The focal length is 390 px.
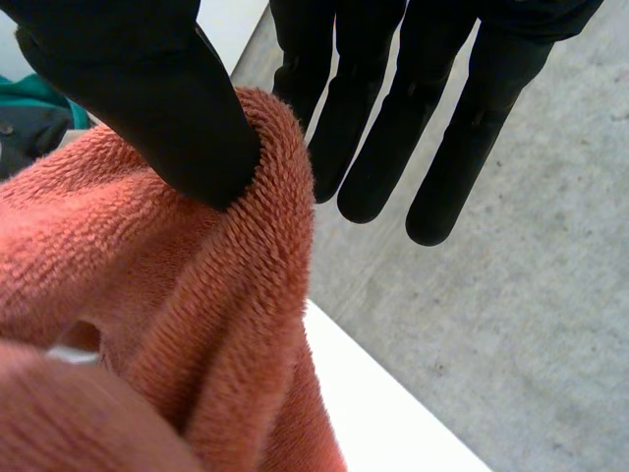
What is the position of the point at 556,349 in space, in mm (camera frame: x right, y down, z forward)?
(391, 186, 611)

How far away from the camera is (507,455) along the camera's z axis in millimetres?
639

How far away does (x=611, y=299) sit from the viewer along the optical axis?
57.8 cm

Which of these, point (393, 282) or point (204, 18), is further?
point (204, 18)

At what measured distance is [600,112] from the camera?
59.4 cm

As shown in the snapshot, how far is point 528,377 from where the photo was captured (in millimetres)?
629

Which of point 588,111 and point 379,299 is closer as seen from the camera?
point 588,111

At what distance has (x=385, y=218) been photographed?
761mm

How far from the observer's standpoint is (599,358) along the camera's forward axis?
58.4 centimetres

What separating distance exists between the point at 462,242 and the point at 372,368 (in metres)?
0.284

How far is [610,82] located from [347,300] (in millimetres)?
572

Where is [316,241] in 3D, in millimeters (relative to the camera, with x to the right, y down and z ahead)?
(12, 18, 834)

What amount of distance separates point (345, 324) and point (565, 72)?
1.928ft

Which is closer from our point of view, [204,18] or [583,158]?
[583,158]

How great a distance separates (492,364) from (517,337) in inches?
2.45

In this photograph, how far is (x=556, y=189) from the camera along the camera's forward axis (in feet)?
2.029

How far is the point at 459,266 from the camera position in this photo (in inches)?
27.13
